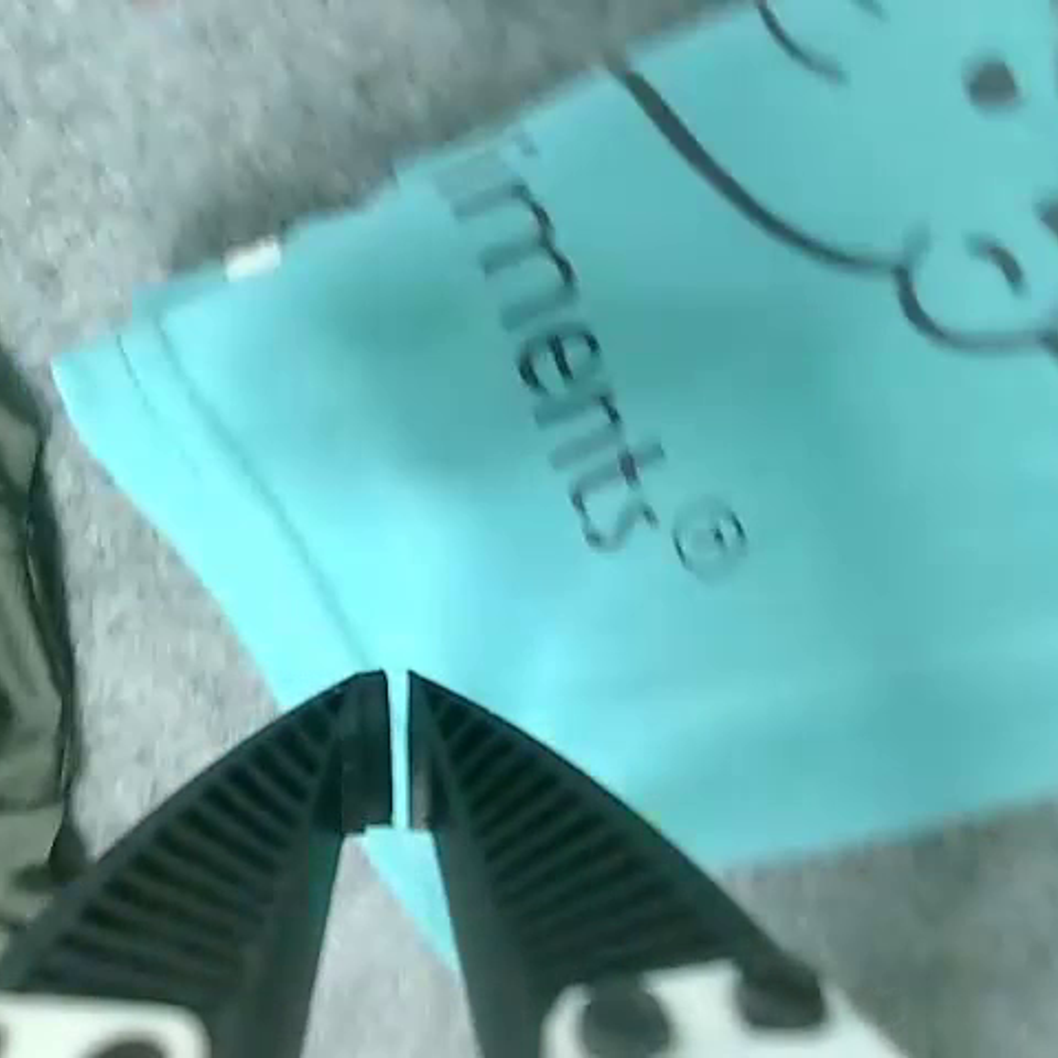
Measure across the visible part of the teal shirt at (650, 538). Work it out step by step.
Physical size ≈ 13.2 cm
Opposite edges: (531, 110), (740, 860)
Size in the image = √((740 − 531)² + (860 − 110)²) = 779 px
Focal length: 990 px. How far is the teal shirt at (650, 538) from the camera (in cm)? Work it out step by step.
Depth = focal length × physical size ÷ size in the image = 990 × 13.2 ÷ 779 = 16.8 cm
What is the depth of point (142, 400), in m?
0.166
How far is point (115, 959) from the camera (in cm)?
8.3
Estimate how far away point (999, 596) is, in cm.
16.4
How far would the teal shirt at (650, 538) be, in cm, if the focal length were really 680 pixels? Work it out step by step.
Depth = focal length × physical size ÷ size in the image = 680 × 13.2 ÷ 779 = 11.5 cm
